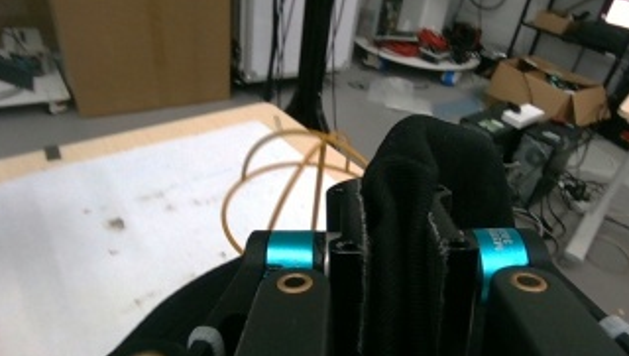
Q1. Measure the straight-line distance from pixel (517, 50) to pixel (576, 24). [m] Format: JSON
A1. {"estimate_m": 0.53}

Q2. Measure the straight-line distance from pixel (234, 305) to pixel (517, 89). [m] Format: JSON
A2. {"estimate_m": 2.83}

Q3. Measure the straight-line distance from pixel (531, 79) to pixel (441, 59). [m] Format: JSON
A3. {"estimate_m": 0.71}

